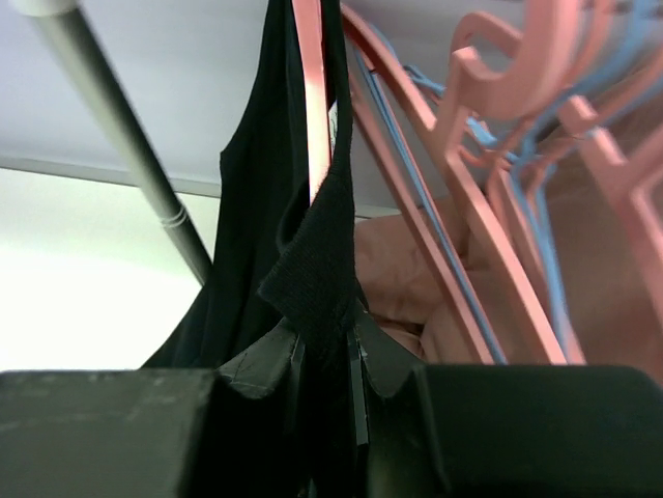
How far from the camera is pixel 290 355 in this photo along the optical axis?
9.0 cm

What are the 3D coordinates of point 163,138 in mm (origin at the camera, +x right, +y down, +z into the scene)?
(-223, -147, 550)

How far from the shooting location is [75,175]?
0.638 metres

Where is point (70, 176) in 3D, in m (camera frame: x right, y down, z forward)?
(-0.405, -0.111, 0.637)

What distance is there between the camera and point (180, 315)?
53.8cm

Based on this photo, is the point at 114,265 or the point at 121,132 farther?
the point at 114,265

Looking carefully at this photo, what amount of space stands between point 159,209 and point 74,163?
47.3 centimetres

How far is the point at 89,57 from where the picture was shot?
6.80 inches

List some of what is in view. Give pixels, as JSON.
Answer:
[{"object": "hanger", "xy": [313, 104]}]

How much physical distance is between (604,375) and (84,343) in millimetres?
602

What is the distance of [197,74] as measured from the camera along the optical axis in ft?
1.441

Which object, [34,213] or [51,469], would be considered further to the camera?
[34,213]

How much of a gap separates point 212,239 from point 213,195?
0.249 ft

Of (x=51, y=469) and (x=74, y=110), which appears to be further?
(x=74, y=110)

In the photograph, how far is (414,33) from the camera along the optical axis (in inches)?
14.66

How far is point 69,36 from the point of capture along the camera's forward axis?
162 millimetres

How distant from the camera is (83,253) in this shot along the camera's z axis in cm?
57.6

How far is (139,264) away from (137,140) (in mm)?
391
